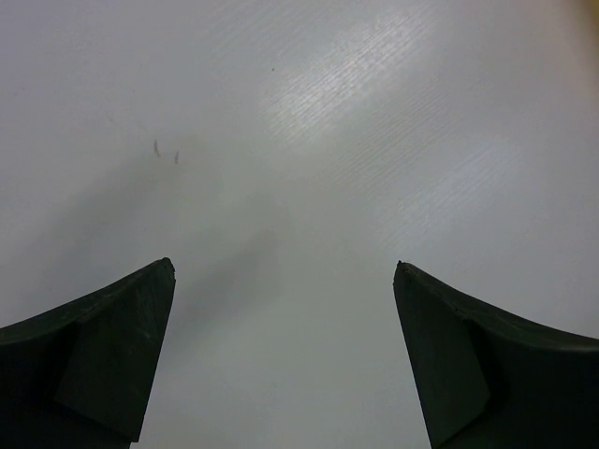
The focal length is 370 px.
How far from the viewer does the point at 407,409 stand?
376 millimetres

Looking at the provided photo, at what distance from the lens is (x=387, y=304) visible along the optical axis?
1.137 feet

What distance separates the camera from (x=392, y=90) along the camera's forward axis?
30.6 cm

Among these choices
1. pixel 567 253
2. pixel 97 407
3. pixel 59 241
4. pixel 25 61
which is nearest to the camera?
pixel 97 407

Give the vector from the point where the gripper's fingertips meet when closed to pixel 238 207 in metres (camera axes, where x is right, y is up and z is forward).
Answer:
(-0.047, 0.033, 0.155)

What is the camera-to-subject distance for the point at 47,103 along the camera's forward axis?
262 mm

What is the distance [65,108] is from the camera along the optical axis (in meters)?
0.265

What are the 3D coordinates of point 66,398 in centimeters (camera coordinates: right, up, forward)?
(-5.1, -3.8, 7.9)

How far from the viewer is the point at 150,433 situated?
1.094ft

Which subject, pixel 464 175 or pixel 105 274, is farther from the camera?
pixel 464 175

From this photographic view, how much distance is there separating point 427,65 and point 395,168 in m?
0.089

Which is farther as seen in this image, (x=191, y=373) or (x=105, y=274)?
(x=191, y=373)

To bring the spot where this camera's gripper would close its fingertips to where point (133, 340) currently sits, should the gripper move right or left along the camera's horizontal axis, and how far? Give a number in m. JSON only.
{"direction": "left", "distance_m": 0.045}

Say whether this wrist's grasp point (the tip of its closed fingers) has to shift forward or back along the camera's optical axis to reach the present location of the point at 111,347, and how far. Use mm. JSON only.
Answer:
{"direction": "back", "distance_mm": 51}

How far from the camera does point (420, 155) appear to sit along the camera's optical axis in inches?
12.68

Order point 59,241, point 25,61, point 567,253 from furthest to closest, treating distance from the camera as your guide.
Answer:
point 567,253 > point 59,241 > point 25,61

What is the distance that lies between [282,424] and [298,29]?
35.4 centimetres

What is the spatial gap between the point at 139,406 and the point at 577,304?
1.434ft

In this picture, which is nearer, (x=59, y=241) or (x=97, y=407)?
(x=97, y=407)

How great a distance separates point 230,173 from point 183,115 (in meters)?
0.057

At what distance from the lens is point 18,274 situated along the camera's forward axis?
11.28 inches

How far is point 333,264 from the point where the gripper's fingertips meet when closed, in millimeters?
184

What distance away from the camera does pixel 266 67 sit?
28.6cm

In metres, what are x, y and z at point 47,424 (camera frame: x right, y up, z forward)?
(-0.052, -0.041, 0.074)

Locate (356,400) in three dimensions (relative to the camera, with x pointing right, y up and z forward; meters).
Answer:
(0.053, -0.175, 0.363)

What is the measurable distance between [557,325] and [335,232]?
0.270 m

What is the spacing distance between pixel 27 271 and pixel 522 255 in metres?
0.443
